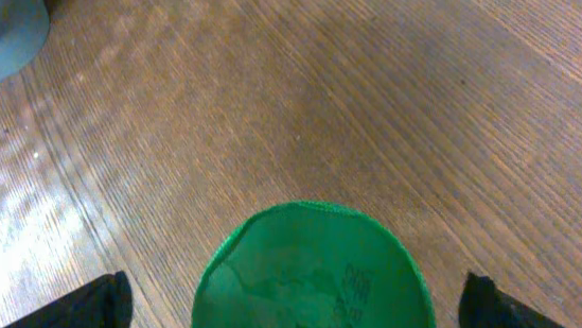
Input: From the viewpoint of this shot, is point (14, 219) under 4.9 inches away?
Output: no
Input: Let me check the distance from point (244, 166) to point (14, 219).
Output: distance from point (244, 166) to point (14, 219) is roughly 6.3 inches
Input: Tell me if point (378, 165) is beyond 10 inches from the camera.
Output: no
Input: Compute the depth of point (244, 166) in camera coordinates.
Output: In this image, the depth of point (244, 166) is roughly 8.0 inches.
